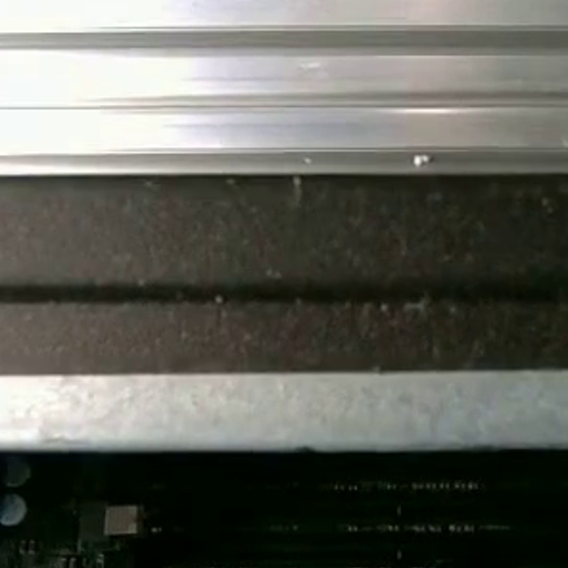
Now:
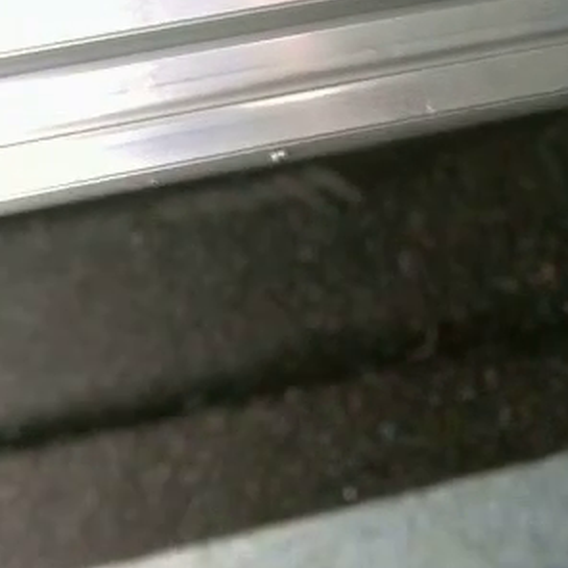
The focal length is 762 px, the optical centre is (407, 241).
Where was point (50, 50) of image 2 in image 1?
[246, 32]
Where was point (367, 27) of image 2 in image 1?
[522, 60]
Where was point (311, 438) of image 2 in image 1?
out of view
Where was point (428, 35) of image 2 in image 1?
out of view
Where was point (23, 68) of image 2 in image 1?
[221, 43]
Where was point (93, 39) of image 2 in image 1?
[283, 29]
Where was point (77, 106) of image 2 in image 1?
[260, 84]
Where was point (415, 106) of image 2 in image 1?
[552, 138]
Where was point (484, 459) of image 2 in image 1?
out of view
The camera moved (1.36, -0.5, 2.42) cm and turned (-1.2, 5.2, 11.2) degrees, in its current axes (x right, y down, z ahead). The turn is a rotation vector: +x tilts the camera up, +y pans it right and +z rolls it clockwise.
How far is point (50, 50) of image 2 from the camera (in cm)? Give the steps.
Match in image 1: (246, 32)
Lens distortion: small
Without the rotation = (246, 32) rotated by (1.2, -5.2, -11.2) degrees = (131, 52)
Shift in x = 131 - 50 = 81 px
Pixels from centre = 131 - 407 = -276 px
Depth = (focal length · move right - pixels from centre · move ahead) / shift = (762 · 1.36 - (-276) · 2.42) / 81 = (1036.32 - (-667.92)) / 81 = 1704.24 / 81 = 21.0 cm
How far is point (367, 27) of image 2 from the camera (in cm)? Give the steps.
Match in image 1: (522, 60)
Lens distortion: small
Without the rotation = (522, 60) rotated by (1.2, -5.2, -11.2) degrees = (414, 32)
Shift in x = 414 - 367 = 47 px
Pixels from centre = 414 - 407 = 7 px
Depth = (focal length · move right - pixels from centre · move ahead) / shift = (762 · 1.36 - 7 · 2.42) / 47 = (1036.32 - 16.94) / 47 = 1019.38 / 47 = 21.7 cm
